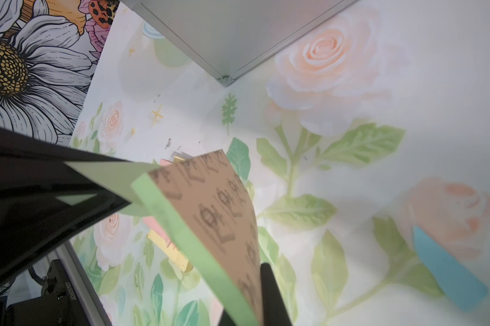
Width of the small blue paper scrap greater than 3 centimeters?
no
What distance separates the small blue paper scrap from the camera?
Approximately 11.6 centimeters.
